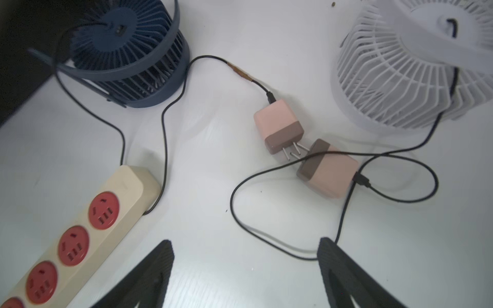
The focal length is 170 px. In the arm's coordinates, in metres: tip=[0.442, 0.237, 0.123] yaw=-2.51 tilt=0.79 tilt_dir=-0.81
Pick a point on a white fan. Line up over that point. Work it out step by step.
White fan: at (401, 54)
Where the gripper would land: (257, 230)
Offset right in the picture: about 0.129 m
Offset up in the picture: about 0.137 m
Picture right, in the arm's axes = (cos(yaw), sin(yaw)) = (cos(-2.51), sin(-2.51)) = (-0.807, -0.590)
Picture up, in the arm's axes = (-sin(yaw), cos(yaw)) = (0.590, -0.807)
Move = offset right * picture right + offset up * picture up = 0.129 * (-0.807, -0.590) + 0.137 * (0.590, -0.807) = (-0.023, -0.187) m
Target = tip + move = (0.442, 0.237) + (-0.023, -0.187) = (0.419, 0.050) m
Distance to move = sqrt((-0.023)^2 + (-0.187)^2) = 0.188 m
Lined up before moving (within 0.02 m)? 0.188 >= 0.02, so no
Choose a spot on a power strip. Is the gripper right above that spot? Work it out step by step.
Power strip: at (65, 266)
Where the gripper would land: (257, 230)
Offset right in the picture: about -0.205 m
Offset up in the picture: about -0.035 m
Picture right, in the arm's axes = (cos(yaw), sin(yaw)) = (cos(-2.51), sin(-2.51)) = (-0.807, -0.590)
Picture up, in the arm's axes = (-sin(yaw), cos(yaw)) = (0.590, -0.807)
Move = offset right * picture right + offset up * picture up = -0.205 * (-0.807, -0.590) + (-0.035) * (0.590, -0.807) = (0.145, 0.149) m
Target = tip + move = (0.442, 0.237) + (0.145, 0.149) = (0.587, 0.386) m
Distance to move = sqrt(0.145^2 + 0.149^2) = 0.208 m
Lined up (within 0.02 m)? 0.208 >= 0.02, so no
